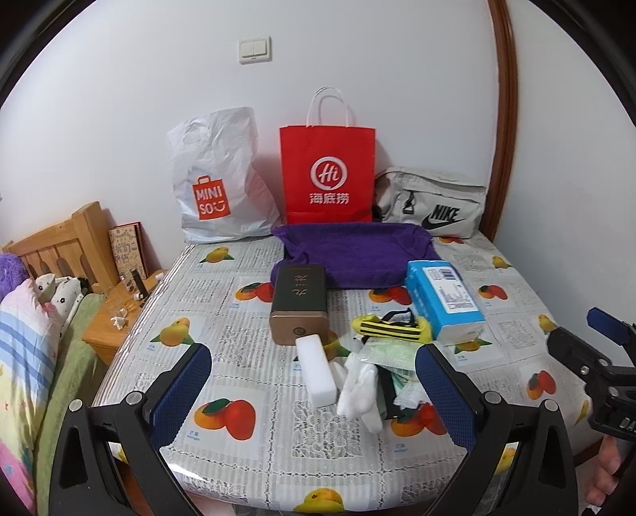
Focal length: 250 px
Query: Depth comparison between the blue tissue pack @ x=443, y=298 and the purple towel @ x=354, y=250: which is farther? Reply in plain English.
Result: In this photo, of the blue tissue pack @ x=443, y=298 and the purple towel @ x=354, y=250, the more distant one is the purple towel.
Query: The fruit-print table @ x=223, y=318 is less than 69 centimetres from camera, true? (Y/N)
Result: Y
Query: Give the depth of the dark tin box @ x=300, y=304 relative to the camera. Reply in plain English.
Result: From the look of it, the dark tin box @ x=300, y=304 is 33.3 centimetres from the camera.
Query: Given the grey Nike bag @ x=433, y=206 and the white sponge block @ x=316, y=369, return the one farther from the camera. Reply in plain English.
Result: Of the grey Nike bag @ x=433, y=206 and the white sponge block @ x=316, y=369, the one with the larger depth is the grey Nike bag.
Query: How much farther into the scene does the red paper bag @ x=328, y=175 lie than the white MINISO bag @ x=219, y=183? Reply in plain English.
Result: The depth gap between the white MINISO bag @ x=219, y=183 and the farther red paper bag @ x=328, y=175 is 8.1 centimetres.
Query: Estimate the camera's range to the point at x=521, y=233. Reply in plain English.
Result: Seen from the camera, the point at x=521, y=233 lies at a depth of 58.5 centimetres.
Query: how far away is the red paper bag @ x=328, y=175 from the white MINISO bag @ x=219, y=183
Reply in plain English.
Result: The distance of the white MINISO bag @ x=219, y=183 from the red paper bag @ x=328, y=175 is about 25.7 centimetres.
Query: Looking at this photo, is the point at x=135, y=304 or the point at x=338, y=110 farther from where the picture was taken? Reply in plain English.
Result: Measured from the camera, the farther of the point at x=135, y=304 and the point at x=338, y=110 is the point at x=135, y=304.
